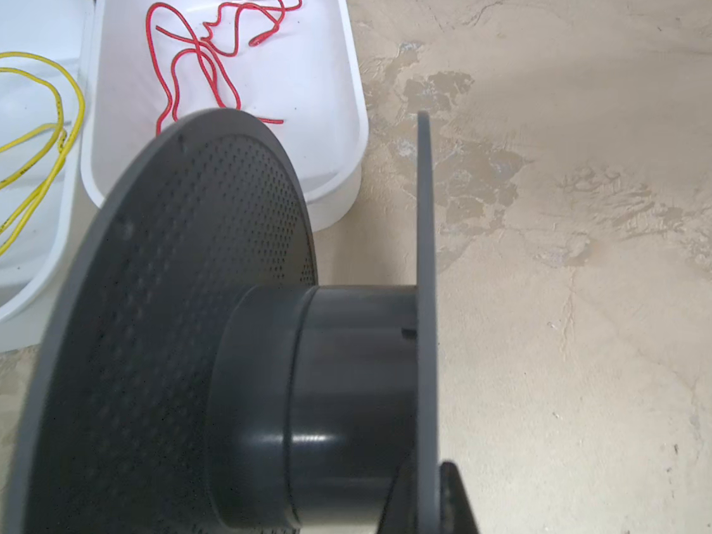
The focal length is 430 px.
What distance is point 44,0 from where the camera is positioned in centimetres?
33.8

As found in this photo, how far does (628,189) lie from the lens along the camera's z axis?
300 mm

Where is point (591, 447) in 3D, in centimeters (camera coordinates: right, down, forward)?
(14.6, 10.5, 24.6)

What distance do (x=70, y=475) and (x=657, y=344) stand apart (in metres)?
0.31

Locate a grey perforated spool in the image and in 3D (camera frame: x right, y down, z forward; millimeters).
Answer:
(164, 372), at (-39, 20, 100)

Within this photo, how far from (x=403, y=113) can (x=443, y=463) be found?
296mm

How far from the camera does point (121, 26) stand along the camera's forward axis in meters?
0.32

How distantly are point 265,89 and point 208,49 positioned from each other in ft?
0.17

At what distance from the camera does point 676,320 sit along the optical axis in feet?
0.86

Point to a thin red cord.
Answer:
(203, 50)

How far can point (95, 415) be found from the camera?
0.08 metres

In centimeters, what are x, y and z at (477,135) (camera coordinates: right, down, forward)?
(9.9, -10.0, 32.9)

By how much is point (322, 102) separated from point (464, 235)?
5.98 inches

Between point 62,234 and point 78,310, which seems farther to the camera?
point 62,234

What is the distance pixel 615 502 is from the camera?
235 mm

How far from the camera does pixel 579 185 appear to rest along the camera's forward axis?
30.5cm

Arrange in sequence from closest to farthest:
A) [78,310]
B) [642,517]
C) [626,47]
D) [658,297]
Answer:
[78,310]
[642,517]
[658,297]
[626,47]

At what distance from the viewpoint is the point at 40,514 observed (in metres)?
0.07
